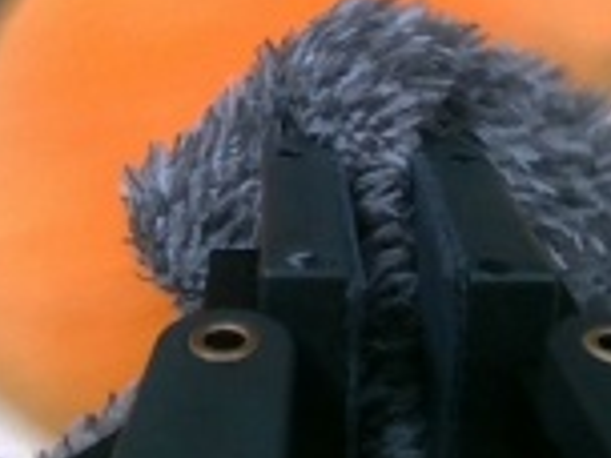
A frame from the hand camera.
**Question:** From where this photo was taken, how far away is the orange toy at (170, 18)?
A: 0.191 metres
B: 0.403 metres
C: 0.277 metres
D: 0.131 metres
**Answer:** D

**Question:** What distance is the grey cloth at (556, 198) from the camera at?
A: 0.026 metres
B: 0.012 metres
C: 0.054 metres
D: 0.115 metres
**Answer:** D

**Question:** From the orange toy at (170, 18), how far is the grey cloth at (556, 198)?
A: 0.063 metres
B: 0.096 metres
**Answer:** A

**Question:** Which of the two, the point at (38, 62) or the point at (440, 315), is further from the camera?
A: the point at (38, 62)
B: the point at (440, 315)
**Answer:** A

